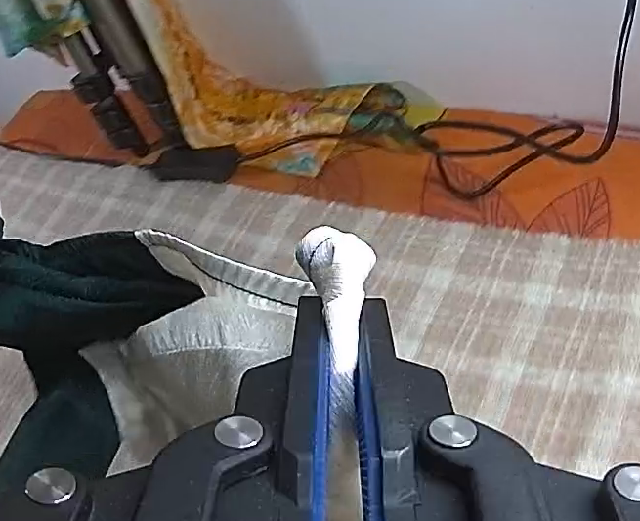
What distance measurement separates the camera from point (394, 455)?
0.080 meters

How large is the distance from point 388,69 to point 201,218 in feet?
0.445

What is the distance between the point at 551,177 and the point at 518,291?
0.069 metres

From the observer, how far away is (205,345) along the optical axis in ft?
0.499

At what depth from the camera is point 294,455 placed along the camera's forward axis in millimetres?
79

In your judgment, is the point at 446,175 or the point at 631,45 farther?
the point at 446,175

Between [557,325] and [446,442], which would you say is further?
[557,325]

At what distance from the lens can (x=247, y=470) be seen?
0.079 meters

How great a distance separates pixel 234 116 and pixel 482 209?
7.36 inches

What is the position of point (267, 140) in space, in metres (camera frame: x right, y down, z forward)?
(-0.032, -0.072, 0.360)

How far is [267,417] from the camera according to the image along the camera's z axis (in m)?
0.089

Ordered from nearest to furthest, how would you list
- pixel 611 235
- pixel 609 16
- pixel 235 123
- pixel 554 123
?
1. pixel 609 16
2. pixel 611 235
3. pixel 554 123
4. pixel 235 123

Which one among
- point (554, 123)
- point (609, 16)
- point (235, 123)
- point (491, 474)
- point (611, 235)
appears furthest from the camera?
point (235, 123)

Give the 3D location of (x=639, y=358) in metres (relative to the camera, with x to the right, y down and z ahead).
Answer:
(0.121, 0.042, 0.207)

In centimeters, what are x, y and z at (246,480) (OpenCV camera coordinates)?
(-1.0, 3.0, 7.9)

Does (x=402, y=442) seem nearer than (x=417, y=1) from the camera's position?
Yes

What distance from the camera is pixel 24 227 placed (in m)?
0.416

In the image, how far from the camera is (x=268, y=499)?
7.5cm

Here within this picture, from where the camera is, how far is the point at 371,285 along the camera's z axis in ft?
0.907

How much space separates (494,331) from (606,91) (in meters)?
0.121

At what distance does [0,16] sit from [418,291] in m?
0.291

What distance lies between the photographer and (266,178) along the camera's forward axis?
349 mm

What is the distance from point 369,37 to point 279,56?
68mm
